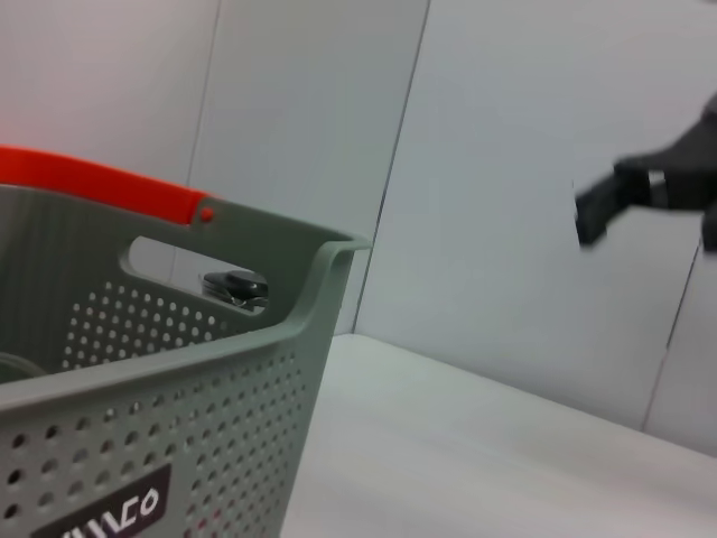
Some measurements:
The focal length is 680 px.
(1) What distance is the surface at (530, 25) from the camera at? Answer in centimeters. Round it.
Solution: 84
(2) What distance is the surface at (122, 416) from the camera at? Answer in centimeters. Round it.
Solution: 21
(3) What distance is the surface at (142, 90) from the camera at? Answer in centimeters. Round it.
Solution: 52
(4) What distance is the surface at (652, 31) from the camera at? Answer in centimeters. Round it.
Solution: 79
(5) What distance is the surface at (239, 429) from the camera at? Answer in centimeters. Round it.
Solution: 28
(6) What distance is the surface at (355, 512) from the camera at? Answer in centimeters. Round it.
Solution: 47
